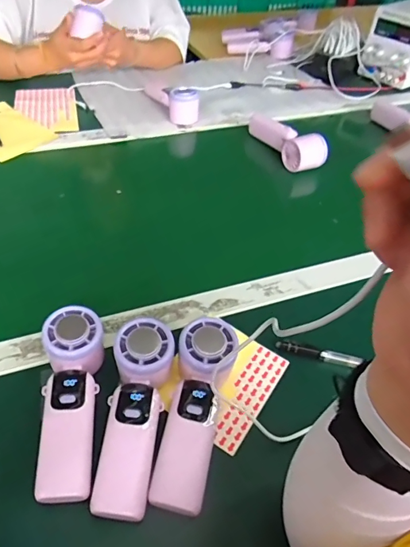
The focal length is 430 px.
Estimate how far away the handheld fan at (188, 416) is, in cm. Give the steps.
Edges: (213, 317), (175, 512)
Physical span ≈ 17.6 cm
Span in the image = √((213 - 175)² + (512 - 317)²) = 199 px
Depth = focal length × physical span / span in the image = 430 × 17.6 / 199 = 38.0 cm
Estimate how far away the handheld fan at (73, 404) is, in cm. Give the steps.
Edges: (75, 305), (65, 503)
Physical span ≈ 17.9 cm
Span in the image = √((75 - 65)² + (503 - 305)²) = 198 px
Depth = focal length × physical span / span in the image = 430 × 17.9 / 198 = 38.9 cm
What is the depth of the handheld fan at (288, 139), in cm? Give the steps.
Edges: (248, 129), (328, 155)
Physical span ≈ 15.0 cm
Span in the image = √((328 - 248)² + (155 - 129)²) = 84 px
Depth = focal length × physical span / span in the image = 430 × 15.0 / 84 = 76.8 cm
